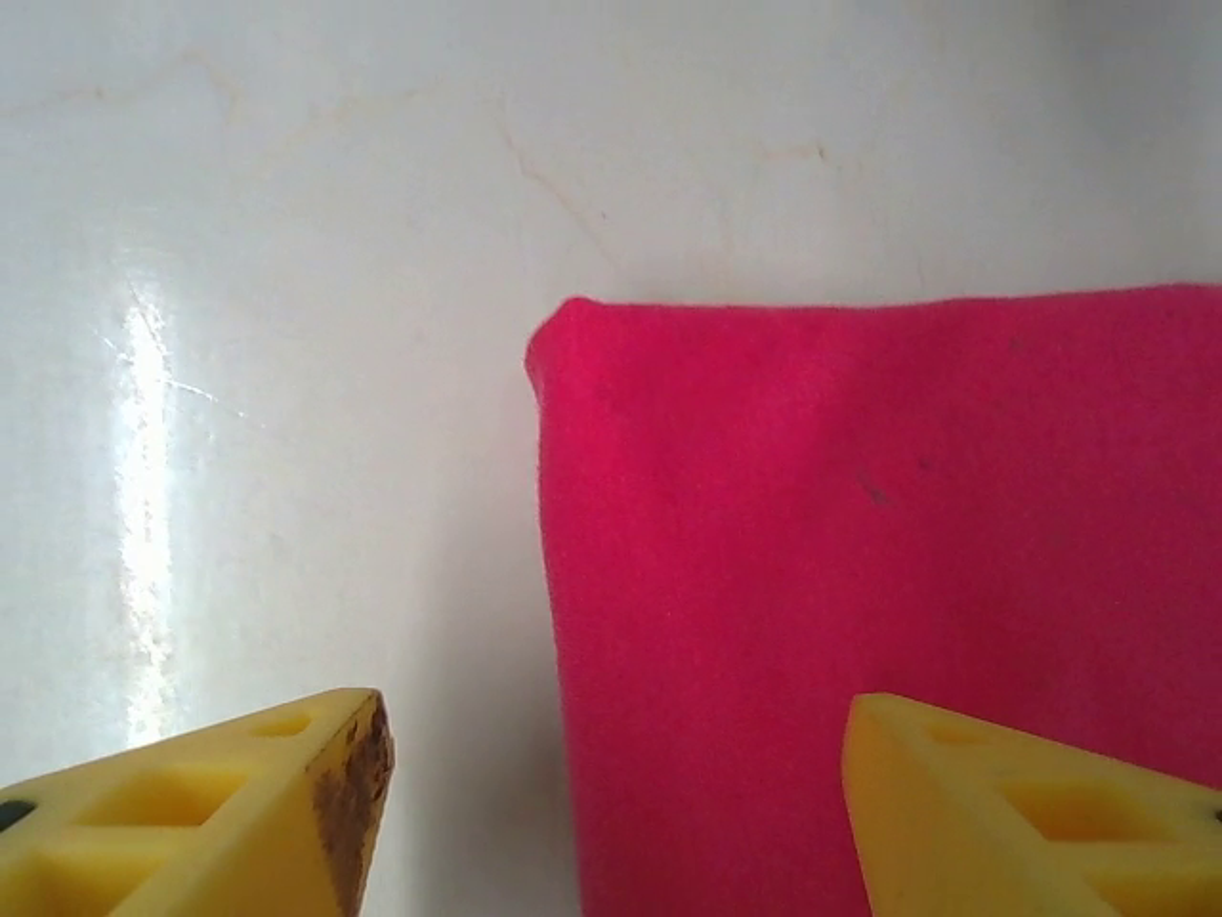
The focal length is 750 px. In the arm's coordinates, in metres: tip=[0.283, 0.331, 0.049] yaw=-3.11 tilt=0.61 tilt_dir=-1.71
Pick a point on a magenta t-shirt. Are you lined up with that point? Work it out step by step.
Magenta t-shirt: at (879, 574)
Where the gripper would land if lowered straight down: (600, 697)
Gap right in the image: about 0.046 m
Gap up in the image: about 0.019 m
Image right, in the arm's axes = (cos(yaw), sin(yaw)) = (cos(-3.11), sin(-3.11)) = (-1.000, -0.032)
Image up, in the arm's axes = (-sin(yaw), cos(yaw)) = (0.032, -1.000)
Move = gap right * image right + gap up * image up = 0.046 * (-1.000, -0.032) + 0.019 * (0.032, -1.000) = (-0.045, -0.020) m
New position = tip + move = (0.283, 0.331) + (-0.045, -0.020) = (0.238, 0.311) m
Distance to move = sqrt((-0.045)^2 + (-0.020)^2) = 0.049 m
Lined up (within 0.02 m)? 0.049 >= 0.02, so no
